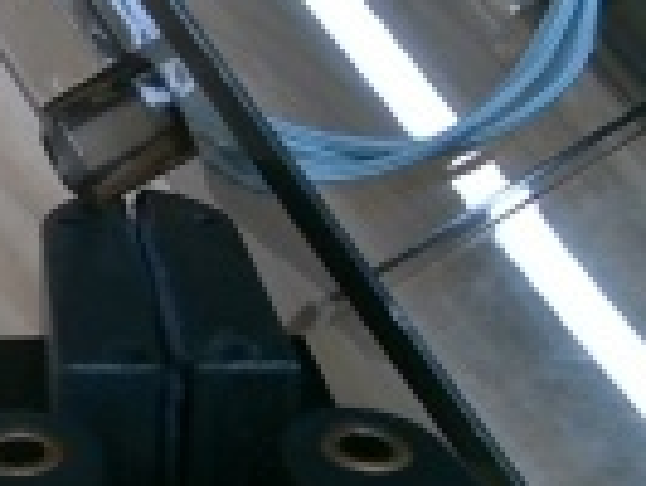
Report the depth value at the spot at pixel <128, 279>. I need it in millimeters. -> 86 millimeters.
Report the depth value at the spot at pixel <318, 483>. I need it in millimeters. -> 69 millimeters.
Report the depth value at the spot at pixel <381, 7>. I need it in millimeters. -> 163 millimeters.
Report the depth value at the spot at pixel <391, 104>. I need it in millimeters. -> 159 millimeters.
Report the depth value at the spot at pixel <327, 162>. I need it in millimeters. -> 142 millimeters.
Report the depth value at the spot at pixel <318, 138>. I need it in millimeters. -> 145 millimeters.
